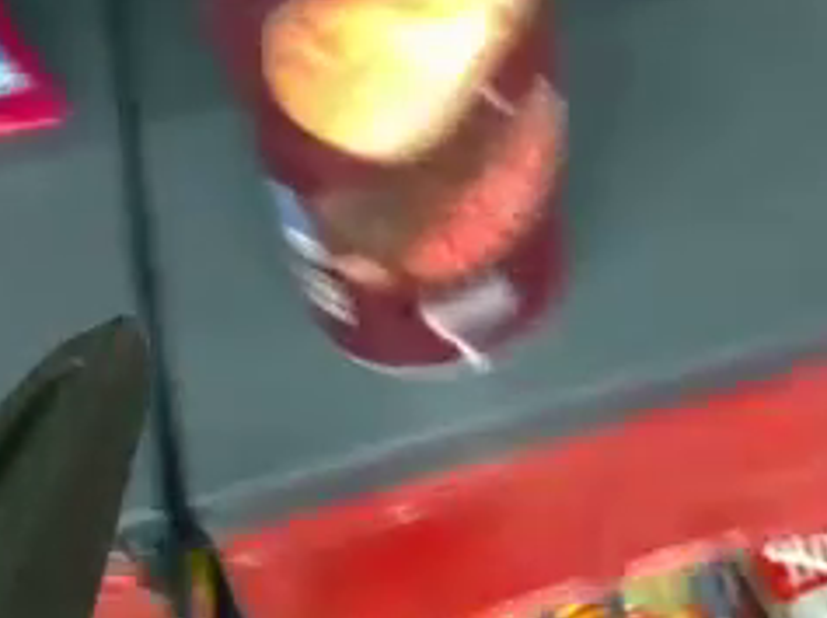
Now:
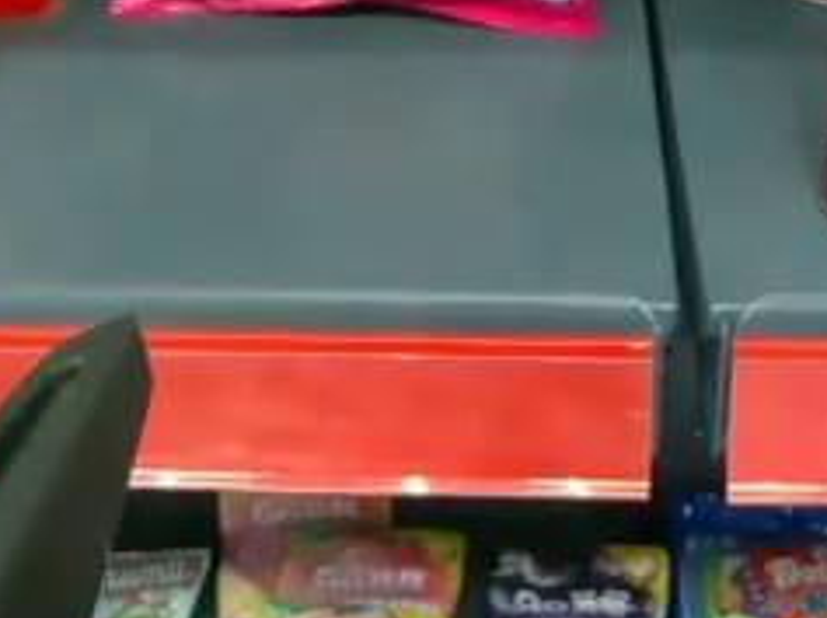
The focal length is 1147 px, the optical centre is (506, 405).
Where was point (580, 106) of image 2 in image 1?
[28, 257]
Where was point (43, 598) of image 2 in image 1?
on the gripper
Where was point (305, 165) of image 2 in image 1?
out of view
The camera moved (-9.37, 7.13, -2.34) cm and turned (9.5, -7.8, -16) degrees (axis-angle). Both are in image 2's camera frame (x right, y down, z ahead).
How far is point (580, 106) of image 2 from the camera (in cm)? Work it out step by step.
Match in image 1: (28, 257)
Lens distortion: small
Corrected for the turn = (28, 257) rotated by (-9.5, 7.8, 16) degrees = (236, 350)
Parallax in x = 236 − 580 = -344 px
Pixels from centre = 236 − 506 = -270 px
Depth = (focal length × move right − pixels from centre × move ahead) / parallax = (1147 × (-9.37) − (-270) × (-2.34)) / (-344) = (-10747.39 − 631.8) / (-344) = -11379.19 / (-344) = 33.1 cm
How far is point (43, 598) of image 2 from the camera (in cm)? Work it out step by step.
Match in image 1: it moves with the camera, so can't triangulate
Estimated depth ≈ 9.7 cm
